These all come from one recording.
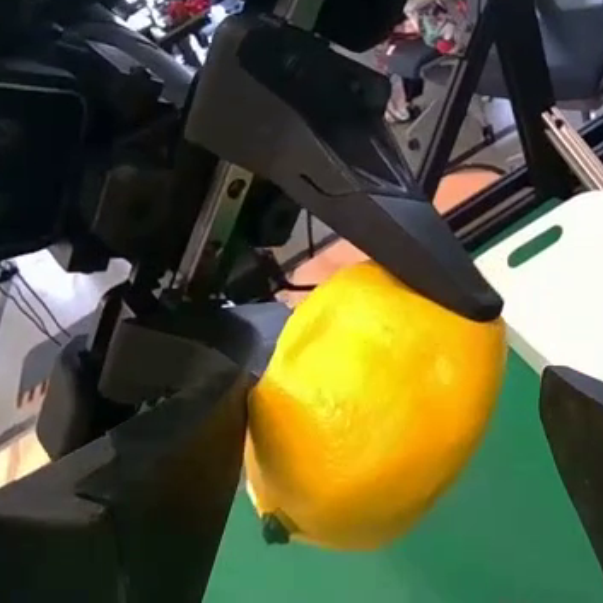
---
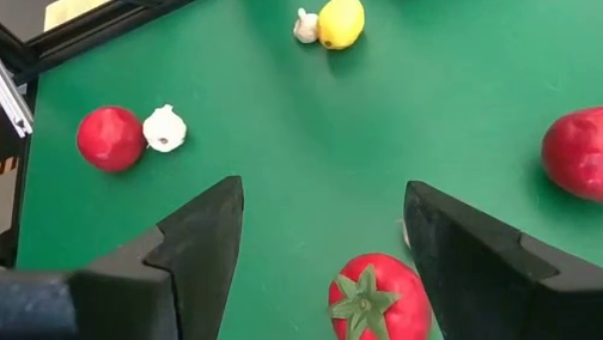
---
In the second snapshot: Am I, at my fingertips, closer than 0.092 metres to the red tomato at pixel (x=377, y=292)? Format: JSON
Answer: {"result": false}
